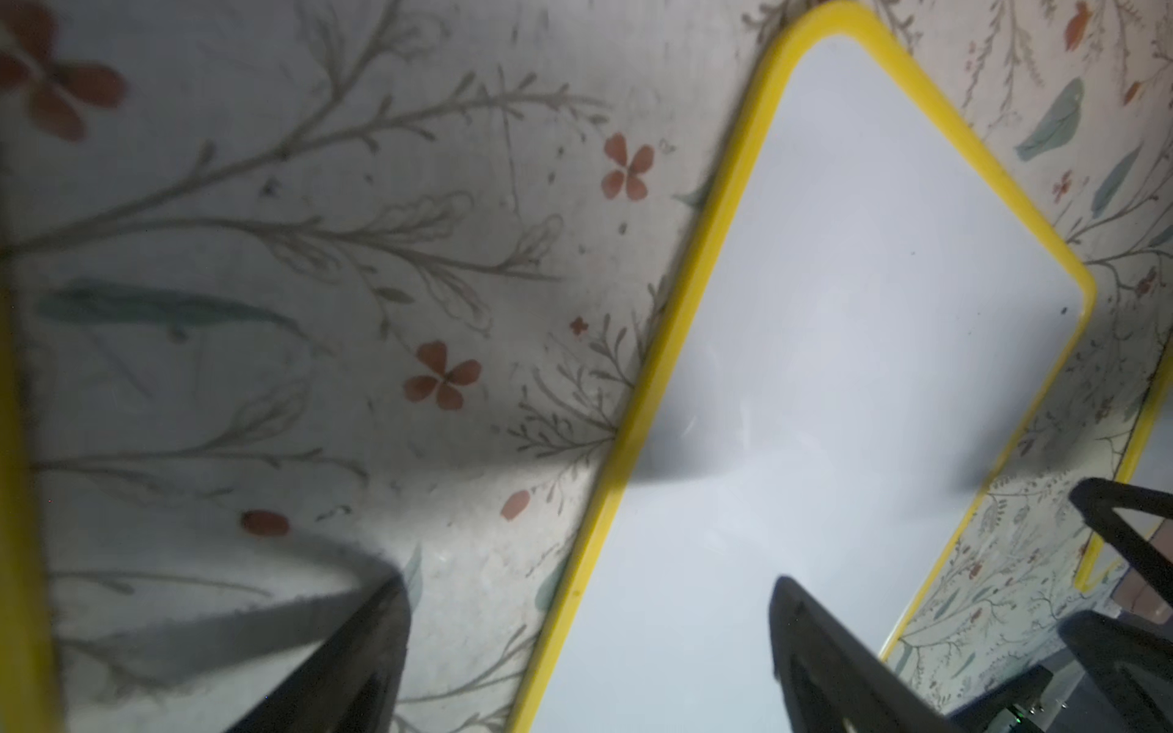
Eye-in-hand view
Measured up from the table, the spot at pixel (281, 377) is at 0 mm.
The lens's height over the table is 82 mm.
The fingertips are 17 mm off the table.
